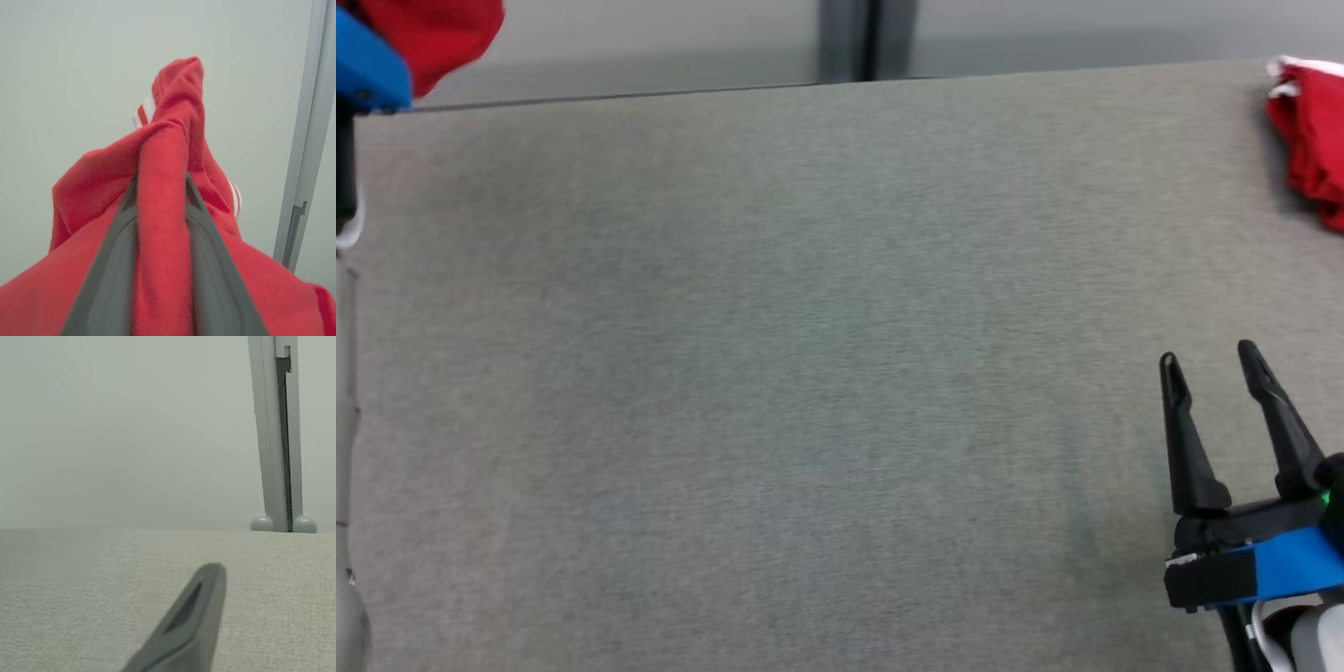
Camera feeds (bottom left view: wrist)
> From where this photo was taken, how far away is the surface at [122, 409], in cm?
approx. 72.0 centimetres
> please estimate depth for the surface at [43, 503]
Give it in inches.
approx. 34.0 inches
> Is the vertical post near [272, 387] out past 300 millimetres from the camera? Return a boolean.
true
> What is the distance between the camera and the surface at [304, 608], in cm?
approx. 27.2 centimetres
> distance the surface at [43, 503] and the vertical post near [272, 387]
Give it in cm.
approx. 46.4 centimetres
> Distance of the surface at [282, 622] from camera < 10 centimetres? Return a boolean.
false
